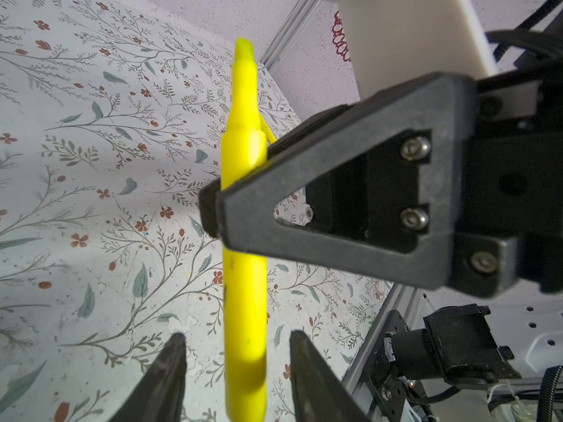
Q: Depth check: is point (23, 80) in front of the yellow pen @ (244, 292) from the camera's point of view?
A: No
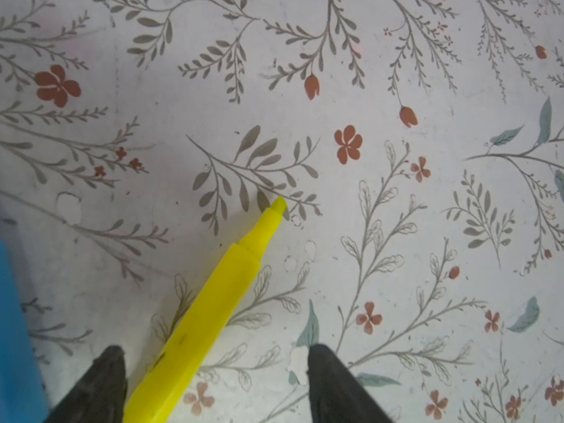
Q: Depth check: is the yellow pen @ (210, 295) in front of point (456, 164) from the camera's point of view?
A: Yes
